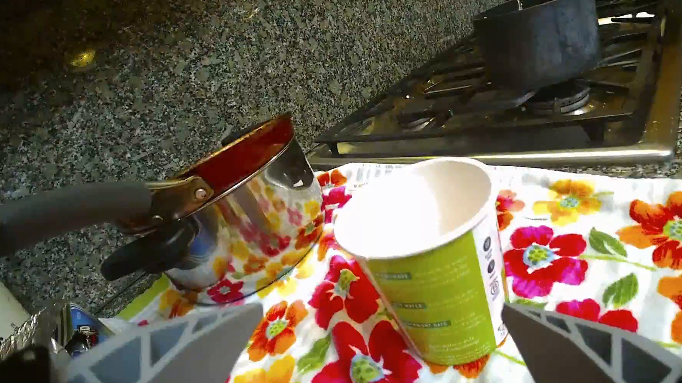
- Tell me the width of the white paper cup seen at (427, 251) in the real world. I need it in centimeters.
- Probably around 6.7 cm.
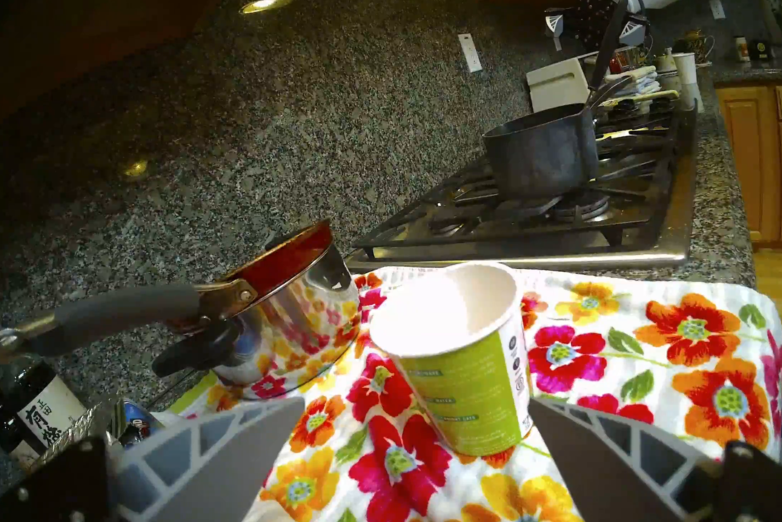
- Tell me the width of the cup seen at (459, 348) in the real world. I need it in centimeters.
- Probably around 6.7 cm.
